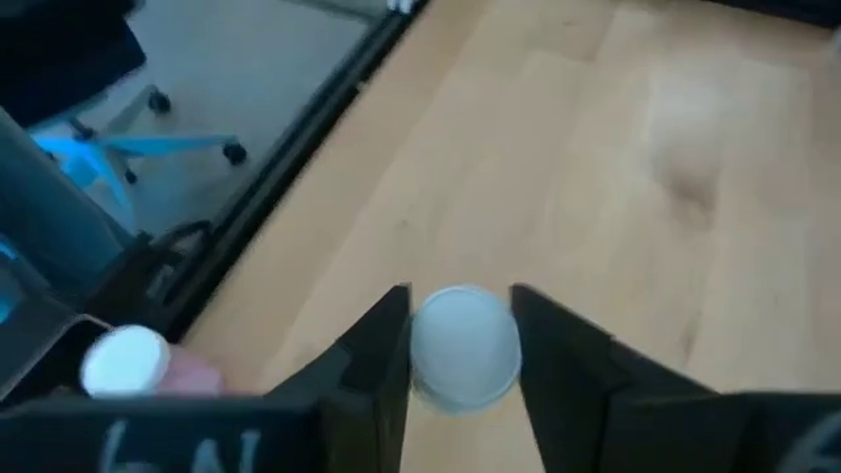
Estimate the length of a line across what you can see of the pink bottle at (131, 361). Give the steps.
Real size ≈ 4.9 cm
Edge pixels: (83, 361), (204, 361)
Size in pixels = 204 - 83 = 121 px
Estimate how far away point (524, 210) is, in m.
0.25
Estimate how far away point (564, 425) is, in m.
0.07
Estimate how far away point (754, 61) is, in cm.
30.4
